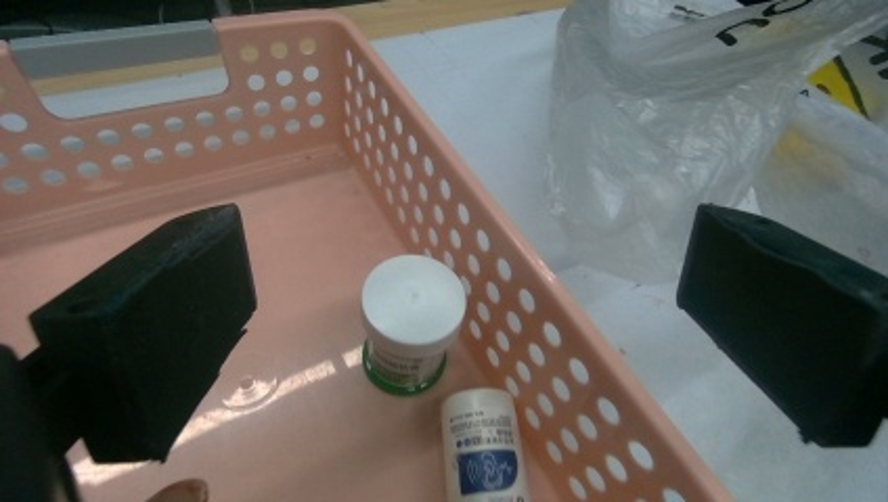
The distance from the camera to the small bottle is 16.6 centimeters.
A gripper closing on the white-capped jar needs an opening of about 3.4 centimeters.
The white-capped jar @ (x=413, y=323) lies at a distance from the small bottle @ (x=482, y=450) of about 5.3 centimeters.
